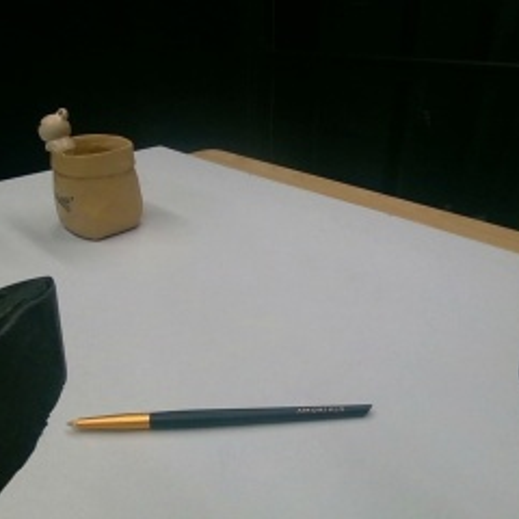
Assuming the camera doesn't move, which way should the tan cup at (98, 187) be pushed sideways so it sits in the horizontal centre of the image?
Right
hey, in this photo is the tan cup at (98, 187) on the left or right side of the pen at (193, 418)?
Left
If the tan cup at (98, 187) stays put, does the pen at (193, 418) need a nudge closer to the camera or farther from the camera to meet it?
Farther
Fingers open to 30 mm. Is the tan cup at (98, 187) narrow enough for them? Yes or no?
No
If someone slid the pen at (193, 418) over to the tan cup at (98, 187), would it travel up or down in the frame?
Up
